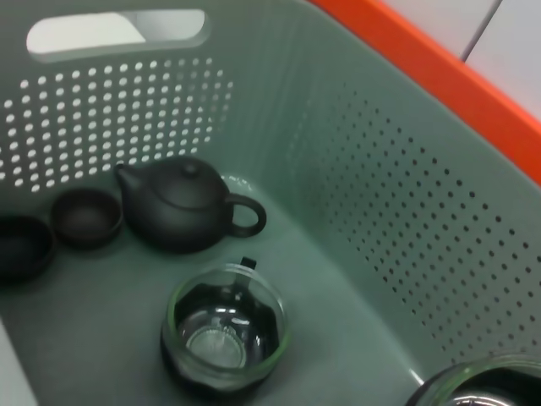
(1) Depth estimate for the black clay teapot located at [183, 203], please.
A) 53.6 cm
B) 35.0 cm
Solution: B
(2) Give me the range from the camera to the surface at [221, 392].
A) 3.0 cm
B) 13.7 cm
C) 6.4 cm
D) 29.6 cm
Solution: D
(3) Determine the distance from the black clay teapot located at [183, 203] to the surface at [317, 29].
A) 9.2 cm
B) 14.7 cm
Solution: B
(4) depth of the surface at [221, 242] relative to the surface at [51, 116], how much more
A) 4.7 cm
B) 8.4 cm
Solution: B
(5) Quick sanity check: the surface at [396, 45] more than 77 cm out from the camera?
A) No
B) Yes
Solution: A
(6) Quick one: depth of the surface at [229, 109]?
A) 25.7 cm
B) 16.8 cm
C) 39.2 cm
Solution: C
